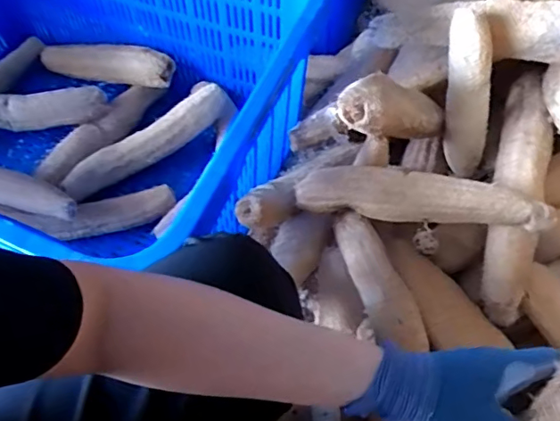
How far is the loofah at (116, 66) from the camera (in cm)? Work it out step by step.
Opposite edges: (40, 54), (175, 70)
Real size ≈ 27.8 cm
Apparent size = √((175 − 40)² + (70 − 54)²) = 136 px
Focal length ≈ 520 px
Distance from the camera = focal length × real size ÷ apparent size = 520 × 27.8 ÷ 136 = 106.3 cm
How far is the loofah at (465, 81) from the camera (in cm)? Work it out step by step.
Opposite edges: (471, 8), (461, 176)
Real size ≈ 26.2 cm
Apparent size = √((471 − 461)² + (176 − 8)²) = 168 px
Distance from the camera = focal length × real size ÷ apparent size = 520 × 26.2 ÷ 168 = 81.1 cm
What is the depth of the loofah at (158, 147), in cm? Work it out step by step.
Opposite edges: (72, 197), (228, 95)
Real size ≈ 34.4 cm
Apparent size = √((228 − 72)² + (197 − 95)²) = 186 px
Distance from the camera = focal length × real size ÷ apparent size = 520 × 34.4 ÷ 186 = 96.2 cm
